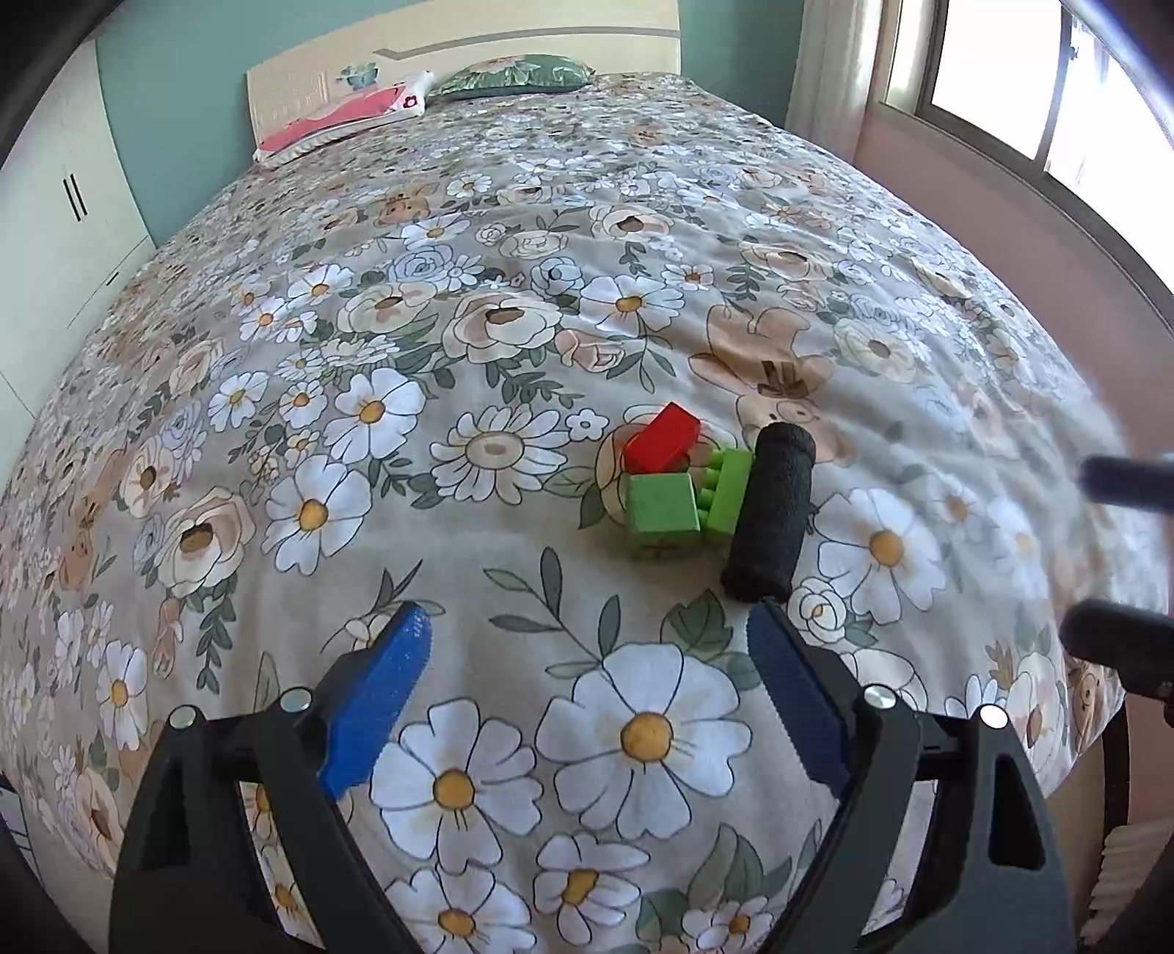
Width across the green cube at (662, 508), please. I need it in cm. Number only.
3.0

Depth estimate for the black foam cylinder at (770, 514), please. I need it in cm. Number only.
18.6

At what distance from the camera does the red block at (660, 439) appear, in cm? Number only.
22.1

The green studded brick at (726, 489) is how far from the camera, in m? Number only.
0.203

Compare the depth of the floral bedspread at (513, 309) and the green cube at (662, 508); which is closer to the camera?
green cube

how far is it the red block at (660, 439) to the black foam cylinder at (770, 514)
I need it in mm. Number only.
67

